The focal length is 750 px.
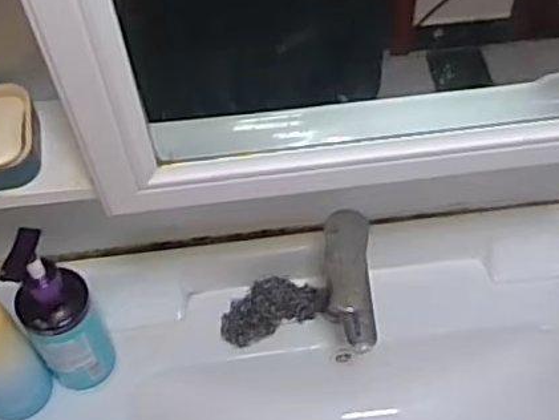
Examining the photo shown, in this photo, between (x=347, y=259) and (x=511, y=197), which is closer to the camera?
(x=347, y=259)

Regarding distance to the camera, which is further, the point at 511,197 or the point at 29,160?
the point at 511,197

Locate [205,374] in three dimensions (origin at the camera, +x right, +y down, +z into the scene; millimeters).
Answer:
(-81, 177, 804)

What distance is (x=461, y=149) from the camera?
624 millimetres

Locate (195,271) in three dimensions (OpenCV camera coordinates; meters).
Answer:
(-0.097, 0.071, 0.862)

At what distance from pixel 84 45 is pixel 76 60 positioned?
0.012 meters

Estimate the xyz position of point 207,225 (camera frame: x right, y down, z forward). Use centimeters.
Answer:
(-8.0, 1.7, 83.4)

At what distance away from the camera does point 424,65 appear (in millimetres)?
2150

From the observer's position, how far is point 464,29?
212.6 centimetres

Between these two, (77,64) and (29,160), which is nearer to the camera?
(77,64)

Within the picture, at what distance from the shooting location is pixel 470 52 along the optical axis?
84.38 inches

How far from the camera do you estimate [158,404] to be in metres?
0.789

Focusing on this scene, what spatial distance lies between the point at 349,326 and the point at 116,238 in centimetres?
29.8

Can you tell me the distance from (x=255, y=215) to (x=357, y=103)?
349 mm

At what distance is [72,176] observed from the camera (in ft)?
1.869

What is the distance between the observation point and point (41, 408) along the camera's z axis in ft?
2.534

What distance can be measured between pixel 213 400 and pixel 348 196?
0.900 feet

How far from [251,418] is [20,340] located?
0.864ft

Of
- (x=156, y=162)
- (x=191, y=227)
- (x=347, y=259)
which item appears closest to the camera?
(x=156, y=162)

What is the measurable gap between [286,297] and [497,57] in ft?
5.023

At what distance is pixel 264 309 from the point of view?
0.828m

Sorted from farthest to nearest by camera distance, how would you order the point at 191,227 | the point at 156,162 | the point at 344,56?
the point at 344,56 > the point at 191,227 > the point at 156,162

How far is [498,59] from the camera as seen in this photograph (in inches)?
83.99
